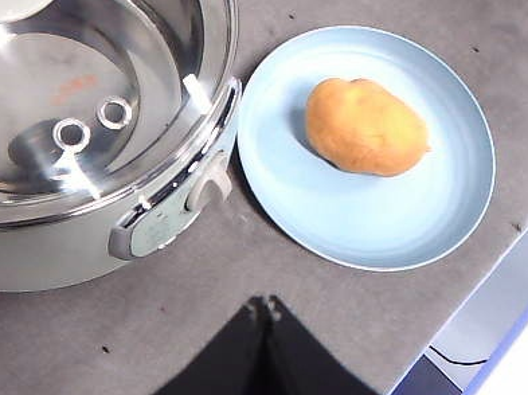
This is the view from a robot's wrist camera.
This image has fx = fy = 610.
Project the centers of the lid at 112,4 and the orange-brown potato at 359,125 onto the image's horizontal axis. Which end of the resulting interval, left or right, comes from the lid at 112,4?
(A) left (B) right
A
Cropping away the upper part of the picture bit by bit, which of the orange-brown potato at 359,125 or the lid at 112,4 is the last to remain?
(A) the orange-brown potato (B) the lid
A
Ignoring the half of the frame that the orange-brown potato at 359,125 is missing from, which half remains to look at, right or left?
(A) right (B) left
A
